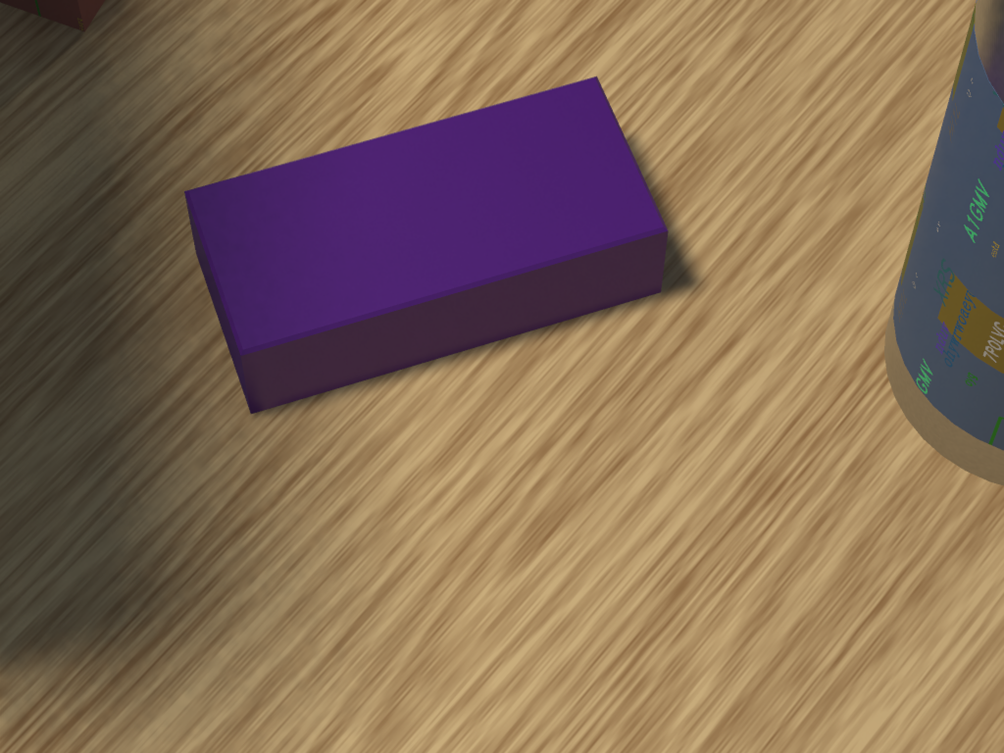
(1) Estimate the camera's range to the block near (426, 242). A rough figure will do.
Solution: About 535 mm.
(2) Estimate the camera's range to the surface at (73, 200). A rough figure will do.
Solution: About 573 mm.
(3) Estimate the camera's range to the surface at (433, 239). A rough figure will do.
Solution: About 535 mm.
